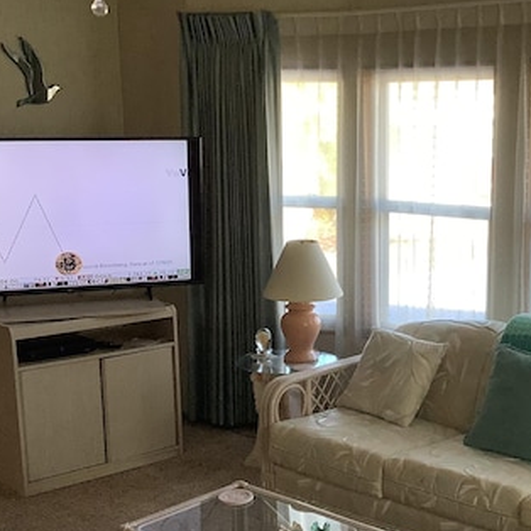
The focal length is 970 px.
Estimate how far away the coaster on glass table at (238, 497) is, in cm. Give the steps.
Endpoints: (217, 497), (254, 497)
Actual size ≈ 12.9 cm
Size in the image = 254 − 217 = 37 px
Depth = focal length × actual size ÷ size in the image = 970 × 12.9 ÷ 37 = 338.2 cm
